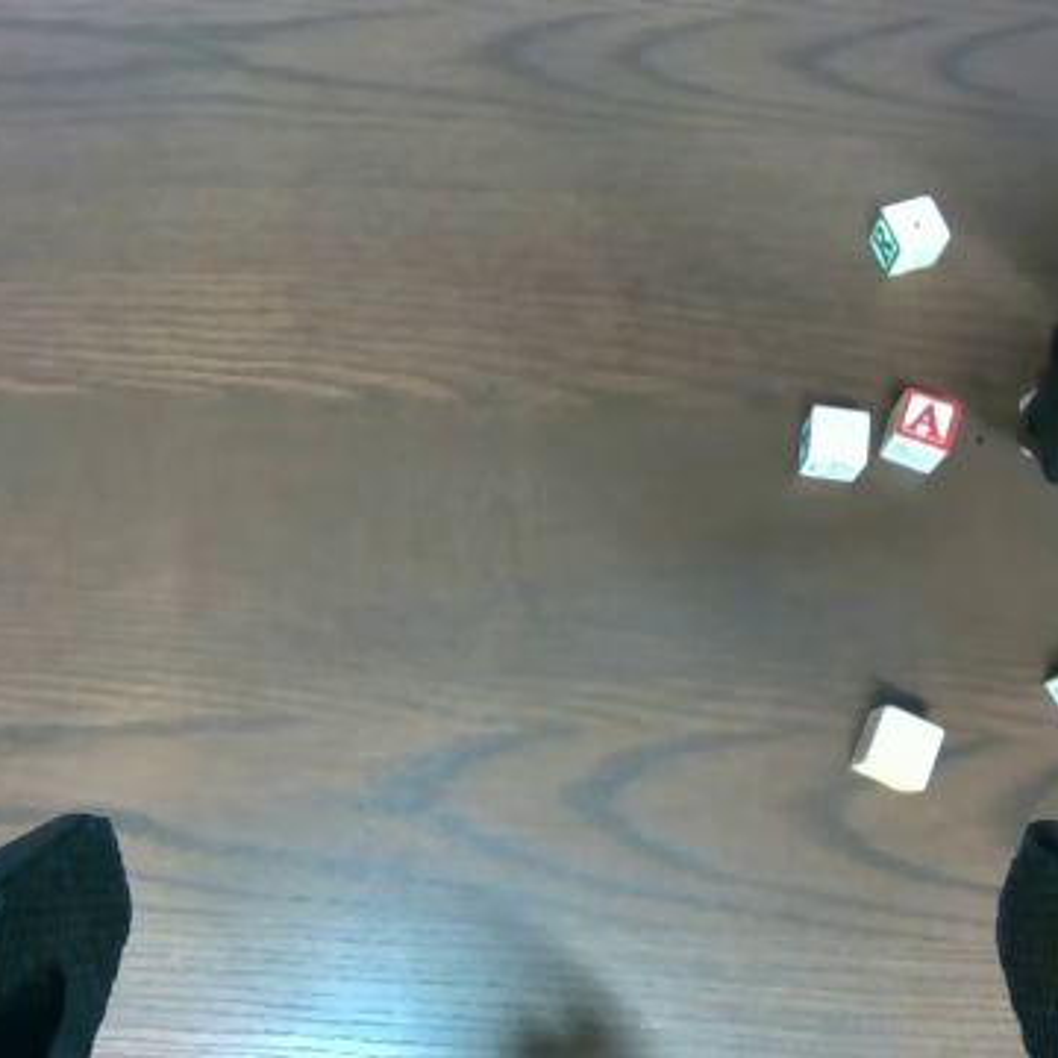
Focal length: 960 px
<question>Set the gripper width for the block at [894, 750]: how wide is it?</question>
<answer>3.6 cm.</answer>
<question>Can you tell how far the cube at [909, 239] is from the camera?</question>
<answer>53.5 cm.</answer>
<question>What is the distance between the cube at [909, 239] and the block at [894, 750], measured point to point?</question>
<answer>28.3 cm.</answer>
